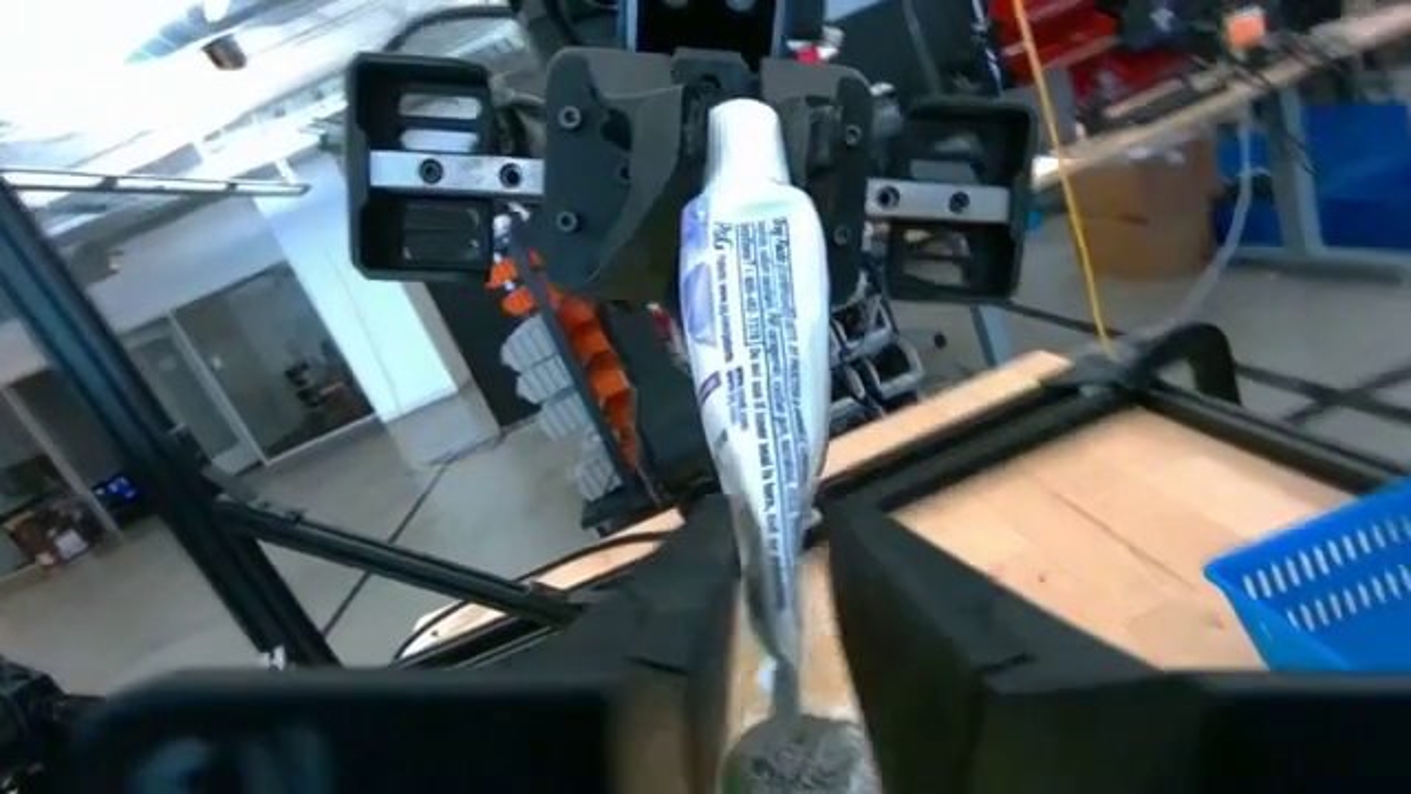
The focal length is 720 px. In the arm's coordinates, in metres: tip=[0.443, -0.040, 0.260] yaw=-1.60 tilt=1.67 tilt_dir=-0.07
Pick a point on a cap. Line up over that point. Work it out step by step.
Cap: pixel (748, 146)
Where the gripper would land: (779, 523)
Offset right in the picture ≈ 0.017 m (measured in the arm's xy plane; from this camera angle, the point appears left of the landing spot)
Offset up in the picture ≈ 0.019 m
Picture right, in the arm's axes = (cos(yaw), sin(yaw)) = (cos(-1.60), sin(-1.60)) = (-0.029, -1.000)
Picture up, in the arm's axes = (-sin(yaw), cos(yaw)) = (1.000, -0.029)
Move = offset right * picture right + offset up * picture up = 0.017 * (-0.029, -1.000) + 0.019 * (1.000, -0.029) = (0.019, -0.018) m
New position = tip + move = (0.443, -0.040) + (0.019, -0.018) = (0.462, -0.058) m
Distance to move = sqrt(0.019^2 + (-0.018)^2) = 0.026 m
Lined up before moving (within 0.02 m)? 0.026 >= 0.02, so no
